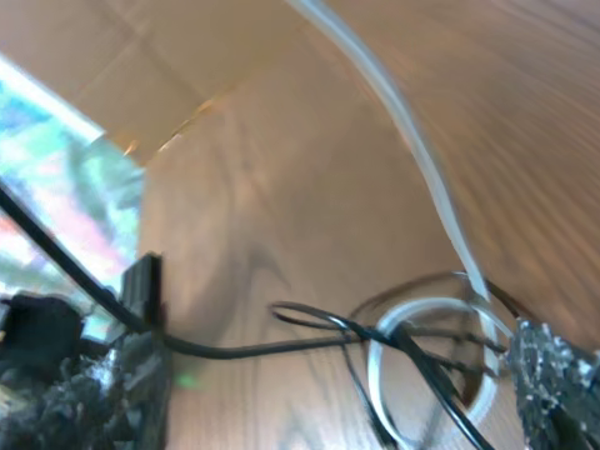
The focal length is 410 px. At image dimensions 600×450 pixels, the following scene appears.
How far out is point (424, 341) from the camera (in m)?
0.312

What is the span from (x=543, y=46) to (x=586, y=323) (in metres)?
0.296

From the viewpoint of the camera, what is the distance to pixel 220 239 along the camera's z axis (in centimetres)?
57.2

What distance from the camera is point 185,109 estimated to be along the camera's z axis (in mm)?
890

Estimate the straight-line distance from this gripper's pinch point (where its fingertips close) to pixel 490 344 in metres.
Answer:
0.232

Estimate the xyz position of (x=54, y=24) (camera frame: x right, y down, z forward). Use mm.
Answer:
(-436, -358, 747)

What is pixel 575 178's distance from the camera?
30.4 cm

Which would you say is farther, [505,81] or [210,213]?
[210,213]

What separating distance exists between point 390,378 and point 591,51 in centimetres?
35.0

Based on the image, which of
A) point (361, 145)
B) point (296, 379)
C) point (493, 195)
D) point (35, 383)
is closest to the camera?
point (493, 195)

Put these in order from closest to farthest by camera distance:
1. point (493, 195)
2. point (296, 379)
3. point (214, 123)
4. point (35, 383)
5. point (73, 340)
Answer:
point (493, 195) < point (296, 379) < point (35, 383) < point (73, 340) < point (214, 123)

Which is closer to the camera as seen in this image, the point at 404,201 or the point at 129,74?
the point at 404,201

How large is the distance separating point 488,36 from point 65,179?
35.43 inches

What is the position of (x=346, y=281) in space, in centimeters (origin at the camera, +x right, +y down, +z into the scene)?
(4.6, 5.5, 39.2)

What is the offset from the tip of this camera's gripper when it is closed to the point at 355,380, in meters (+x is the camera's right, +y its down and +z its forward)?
(0.040, 0.094, 0.236)

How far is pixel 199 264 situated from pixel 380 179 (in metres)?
0.282

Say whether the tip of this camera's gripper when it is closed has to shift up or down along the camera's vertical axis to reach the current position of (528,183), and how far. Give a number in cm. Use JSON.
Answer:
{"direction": "up", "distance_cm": 7.0}

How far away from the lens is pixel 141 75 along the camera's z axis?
830 mm

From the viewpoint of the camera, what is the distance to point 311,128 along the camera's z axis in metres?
0.584

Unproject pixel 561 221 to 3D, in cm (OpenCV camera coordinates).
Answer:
(19.9, -0.2, 29.3)

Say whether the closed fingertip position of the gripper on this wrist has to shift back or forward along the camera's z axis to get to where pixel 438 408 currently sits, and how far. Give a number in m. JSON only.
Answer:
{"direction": "forward", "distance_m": 0.185}

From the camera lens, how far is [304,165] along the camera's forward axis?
0.544 metres

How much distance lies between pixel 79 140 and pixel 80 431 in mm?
956

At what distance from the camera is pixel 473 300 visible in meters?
0.305

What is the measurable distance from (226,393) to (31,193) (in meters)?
0.793

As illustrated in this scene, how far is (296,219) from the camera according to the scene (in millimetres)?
492
